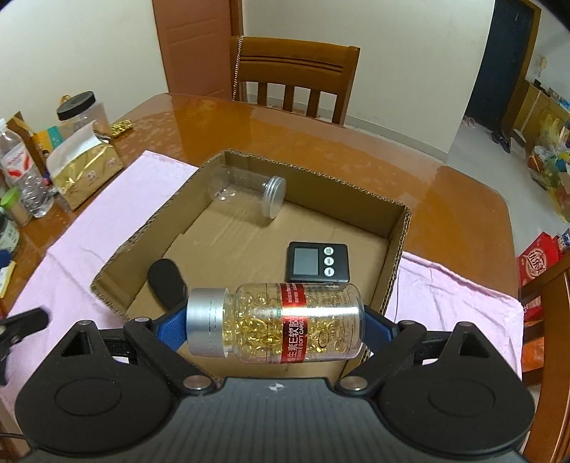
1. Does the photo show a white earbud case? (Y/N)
N
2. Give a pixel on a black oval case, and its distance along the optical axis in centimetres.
x=167, y=281, 27 centimetres
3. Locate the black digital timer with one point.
x=318, y=263
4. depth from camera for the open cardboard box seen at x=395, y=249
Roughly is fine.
approx. 25 centimetres
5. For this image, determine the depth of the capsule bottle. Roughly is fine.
approx. 11 centimetres
